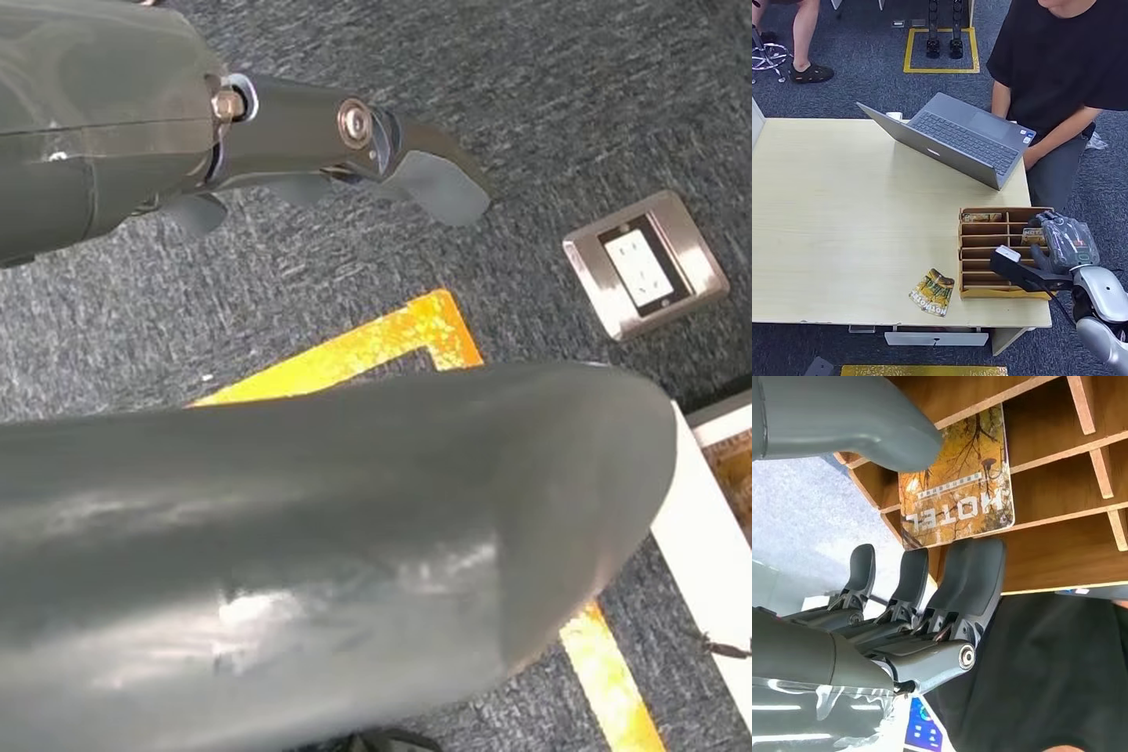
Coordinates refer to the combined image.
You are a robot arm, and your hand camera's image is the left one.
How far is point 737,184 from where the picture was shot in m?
0.746

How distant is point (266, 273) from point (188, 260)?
9.6cm

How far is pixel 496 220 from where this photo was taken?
2.478ft

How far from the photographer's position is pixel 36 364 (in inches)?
30.02

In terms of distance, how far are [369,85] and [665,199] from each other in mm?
347

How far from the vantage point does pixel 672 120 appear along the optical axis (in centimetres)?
75.9

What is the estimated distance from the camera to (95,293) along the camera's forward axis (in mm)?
771

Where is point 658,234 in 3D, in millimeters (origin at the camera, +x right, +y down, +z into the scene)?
(292, -148, 742)

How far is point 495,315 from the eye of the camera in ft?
2.433

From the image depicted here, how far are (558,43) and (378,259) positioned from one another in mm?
315

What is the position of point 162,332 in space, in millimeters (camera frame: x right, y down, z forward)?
(-248, -50, 760)

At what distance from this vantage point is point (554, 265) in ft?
2.444

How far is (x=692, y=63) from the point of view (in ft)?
2.513

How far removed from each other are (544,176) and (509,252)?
0.093 m
